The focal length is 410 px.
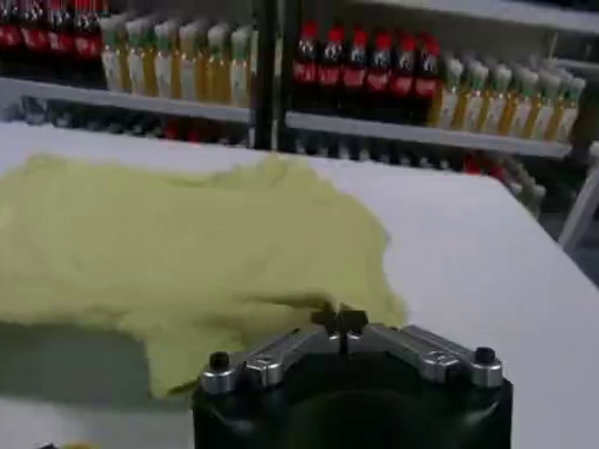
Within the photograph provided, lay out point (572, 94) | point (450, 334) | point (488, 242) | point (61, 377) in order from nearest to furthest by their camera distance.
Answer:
point (61, 377) → point (450, 334) → point (488, 242) → point (572, 94)

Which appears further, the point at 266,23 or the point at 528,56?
the point at 528,56

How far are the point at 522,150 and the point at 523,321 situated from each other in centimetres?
91.6

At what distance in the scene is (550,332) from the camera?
42.1 centimetres

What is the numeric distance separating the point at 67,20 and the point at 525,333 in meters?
1.36

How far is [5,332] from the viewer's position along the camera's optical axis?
36.4 cm

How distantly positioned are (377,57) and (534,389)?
3.327 ft

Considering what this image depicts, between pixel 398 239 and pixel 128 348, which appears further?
pixel 398 239

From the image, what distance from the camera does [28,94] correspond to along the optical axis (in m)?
1.21

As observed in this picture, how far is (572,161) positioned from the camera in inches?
46.93

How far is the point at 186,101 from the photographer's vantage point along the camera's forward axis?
1.20 metres

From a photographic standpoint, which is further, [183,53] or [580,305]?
[183,53]

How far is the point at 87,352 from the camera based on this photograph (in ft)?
1.15

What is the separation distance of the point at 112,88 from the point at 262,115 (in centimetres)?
46.7

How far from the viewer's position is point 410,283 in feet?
1.58

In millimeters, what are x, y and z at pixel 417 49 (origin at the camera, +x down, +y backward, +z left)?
(-508, -1158, -345)

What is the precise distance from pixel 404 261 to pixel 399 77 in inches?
31.18

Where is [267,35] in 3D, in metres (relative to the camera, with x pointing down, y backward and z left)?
(-0.472, -1.029, 0.078)

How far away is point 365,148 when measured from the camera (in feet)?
3.94

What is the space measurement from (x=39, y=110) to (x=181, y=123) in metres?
0.41

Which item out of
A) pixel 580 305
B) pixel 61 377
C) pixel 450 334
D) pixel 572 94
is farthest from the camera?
pixel 572 94

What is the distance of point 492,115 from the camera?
1.16 m

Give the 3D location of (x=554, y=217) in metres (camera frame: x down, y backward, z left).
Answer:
(-0.022, -1.261, -0.837)
